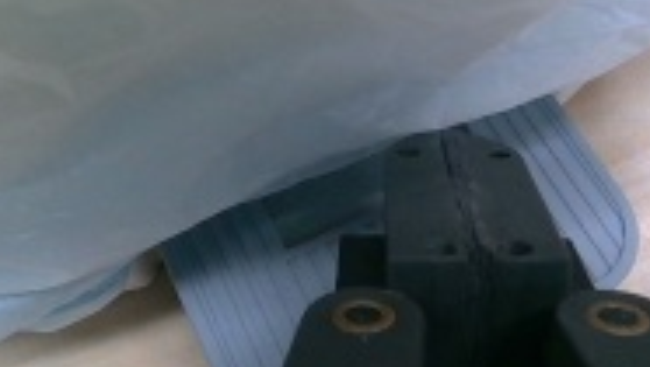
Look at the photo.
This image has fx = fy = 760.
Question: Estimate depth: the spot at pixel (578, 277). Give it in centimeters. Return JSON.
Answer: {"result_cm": 8.3}

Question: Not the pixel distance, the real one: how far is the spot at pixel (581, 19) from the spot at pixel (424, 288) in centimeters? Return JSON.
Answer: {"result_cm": 4.6}

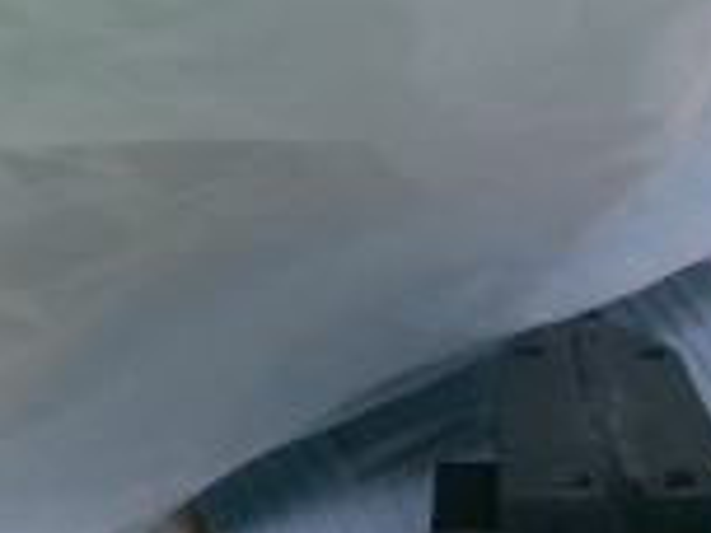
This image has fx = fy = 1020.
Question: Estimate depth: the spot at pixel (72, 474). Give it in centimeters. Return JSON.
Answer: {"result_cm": 9.6}

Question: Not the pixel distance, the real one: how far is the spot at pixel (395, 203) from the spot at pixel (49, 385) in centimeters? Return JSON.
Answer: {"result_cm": 3.3}

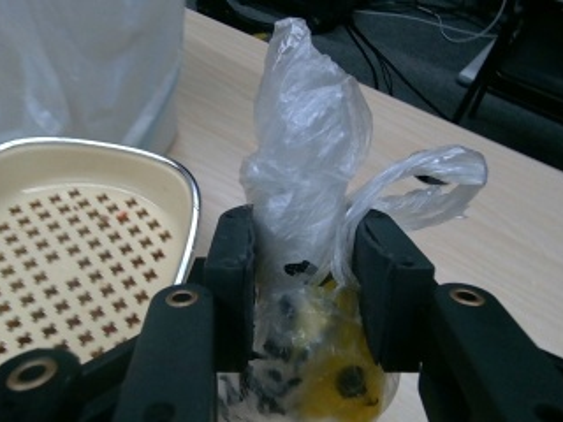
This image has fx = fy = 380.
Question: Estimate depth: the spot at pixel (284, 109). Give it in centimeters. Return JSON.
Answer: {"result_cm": 10.8}

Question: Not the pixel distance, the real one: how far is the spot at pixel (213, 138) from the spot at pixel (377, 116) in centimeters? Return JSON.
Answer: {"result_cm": 19.4}

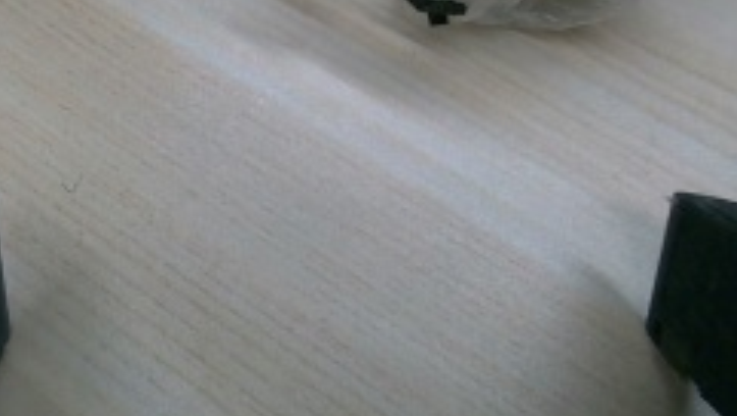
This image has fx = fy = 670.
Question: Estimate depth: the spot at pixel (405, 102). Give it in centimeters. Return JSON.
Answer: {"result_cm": 11.8}

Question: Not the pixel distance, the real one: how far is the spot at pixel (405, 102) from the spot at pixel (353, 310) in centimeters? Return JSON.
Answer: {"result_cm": 3.8}

